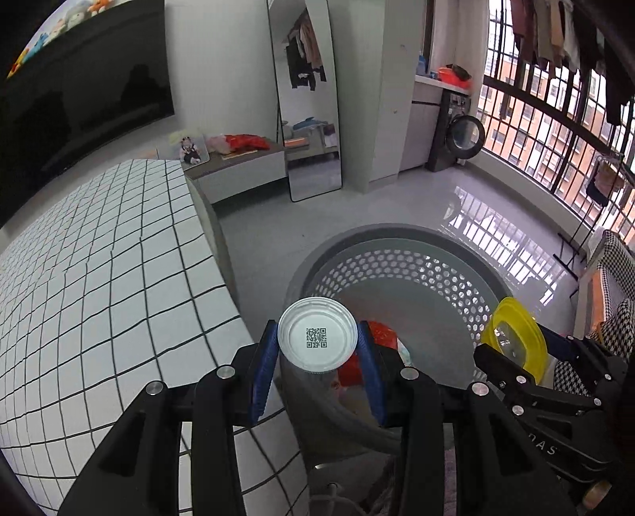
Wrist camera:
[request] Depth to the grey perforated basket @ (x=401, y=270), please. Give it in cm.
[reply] 34.4
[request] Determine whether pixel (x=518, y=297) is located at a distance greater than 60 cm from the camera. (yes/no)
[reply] yes
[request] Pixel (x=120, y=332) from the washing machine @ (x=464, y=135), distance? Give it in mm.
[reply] 2715
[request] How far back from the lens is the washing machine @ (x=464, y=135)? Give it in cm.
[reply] 184.4
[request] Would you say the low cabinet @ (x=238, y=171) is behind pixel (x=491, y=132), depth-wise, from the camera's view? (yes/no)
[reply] no
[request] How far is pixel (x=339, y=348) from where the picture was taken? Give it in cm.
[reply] 11.1
